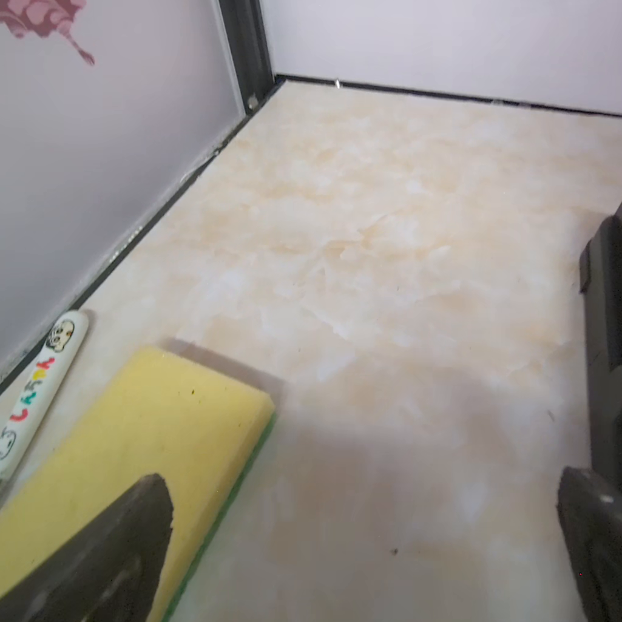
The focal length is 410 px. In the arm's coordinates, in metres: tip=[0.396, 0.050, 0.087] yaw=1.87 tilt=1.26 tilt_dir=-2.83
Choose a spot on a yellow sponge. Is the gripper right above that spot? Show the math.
Yellow sponge: pixel (175, 422)
Spot straight below the gripper: (364, 575)
Gap right in the picture ≈ -0.078 m
Gap up in the picture ≈ 0.046 m
Picture right, in the arm's axes = (cos(yaw), sin(yaw)) = (cos(1.87), sin(1.87)) = (-0.295, 0.956)
Picture up, in the arm's axes = (-sin(yaw), cos(yaw)) = (-0.956, -0.295)
Move = gap right * picture right + gap up * picture up = -0.078 * (-0.295, 0.956) + 0.046 * (-0.956, -0.295) = (-0.021, -0.088) m
Goal = tip + move = (0.396, 0.050) + (-0.021, -0.088) = (0.375, -0.038) m
Distance to move = sqrt((-0.021)^2 + (-0.088)^2) = 0.090 m
Lined up (within 0.02 m)? 0.090 >= 0.02, so no
